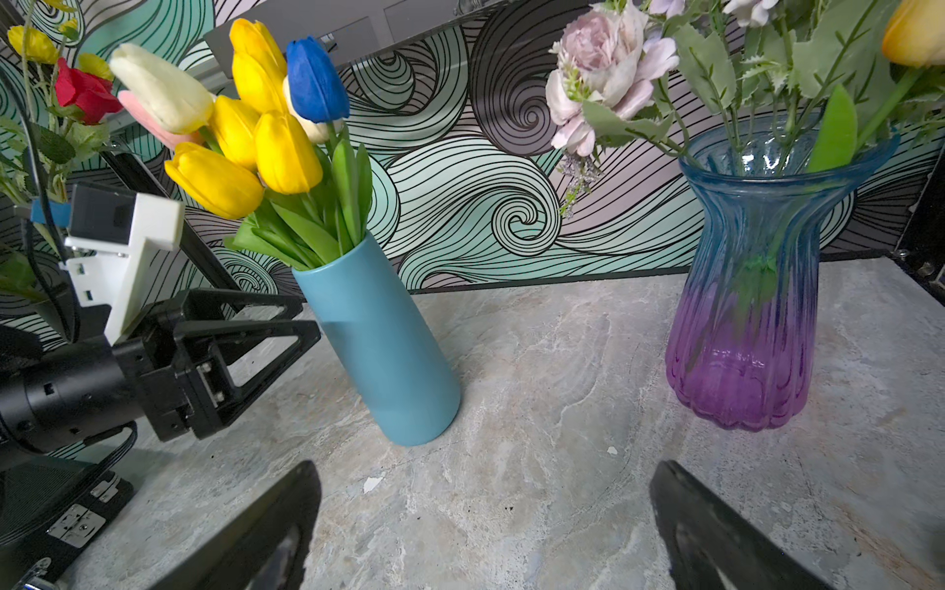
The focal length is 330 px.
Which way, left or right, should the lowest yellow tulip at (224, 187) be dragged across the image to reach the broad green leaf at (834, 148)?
right
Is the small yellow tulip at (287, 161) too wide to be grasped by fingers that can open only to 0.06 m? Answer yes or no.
no
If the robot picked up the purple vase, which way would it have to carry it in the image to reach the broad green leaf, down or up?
up
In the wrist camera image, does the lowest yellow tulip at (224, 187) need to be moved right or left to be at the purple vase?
right
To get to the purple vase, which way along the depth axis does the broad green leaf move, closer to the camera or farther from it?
farther
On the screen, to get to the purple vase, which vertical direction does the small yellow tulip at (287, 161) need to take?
down
